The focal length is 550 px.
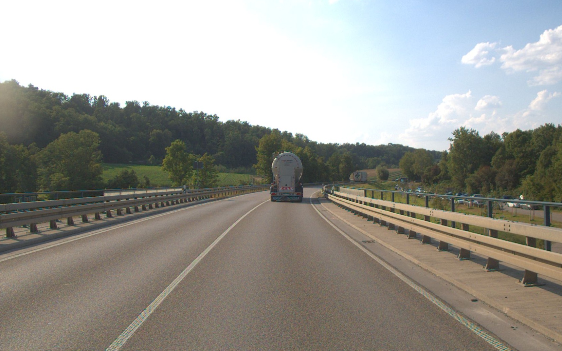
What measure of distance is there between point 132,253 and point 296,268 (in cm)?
383

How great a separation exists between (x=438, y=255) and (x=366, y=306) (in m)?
4.59

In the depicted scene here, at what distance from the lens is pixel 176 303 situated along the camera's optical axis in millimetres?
6987

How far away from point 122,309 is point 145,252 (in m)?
5.32

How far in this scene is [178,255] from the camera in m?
11.5

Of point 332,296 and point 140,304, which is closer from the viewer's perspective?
point 140,304

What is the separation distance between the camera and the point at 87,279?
8616 millimetres

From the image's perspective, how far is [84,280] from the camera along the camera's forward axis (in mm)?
8537

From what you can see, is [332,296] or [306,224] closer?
[332,296]

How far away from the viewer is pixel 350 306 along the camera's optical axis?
6920 mm

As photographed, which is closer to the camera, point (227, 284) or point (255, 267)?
point (227, 284)

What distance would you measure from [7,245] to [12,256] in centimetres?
141

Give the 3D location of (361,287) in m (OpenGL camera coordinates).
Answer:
(1.21, -1.60, -8.24)

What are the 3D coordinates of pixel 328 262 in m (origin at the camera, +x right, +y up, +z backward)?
(0.94, -1.64, -10.76)

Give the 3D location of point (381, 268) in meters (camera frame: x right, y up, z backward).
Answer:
(1.87, -1.65, -10.24)

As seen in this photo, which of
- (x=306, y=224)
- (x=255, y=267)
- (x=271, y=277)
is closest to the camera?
(x=271, y=277)

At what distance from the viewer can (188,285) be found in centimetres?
817

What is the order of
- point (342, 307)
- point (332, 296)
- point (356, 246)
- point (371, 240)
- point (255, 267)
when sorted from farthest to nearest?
point (371, 240) → point (356, 246) → point (255, 267) → point (332, 296) → point (342, 307)

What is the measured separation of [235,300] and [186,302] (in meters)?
0.63

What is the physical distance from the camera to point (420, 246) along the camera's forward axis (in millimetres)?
12622

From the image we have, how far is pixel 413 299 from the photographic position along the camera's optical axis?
7.44 metres

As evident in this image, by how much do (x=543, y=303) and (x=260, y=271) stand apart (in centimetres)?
449

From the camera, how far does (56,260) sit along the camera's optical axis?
1043cm
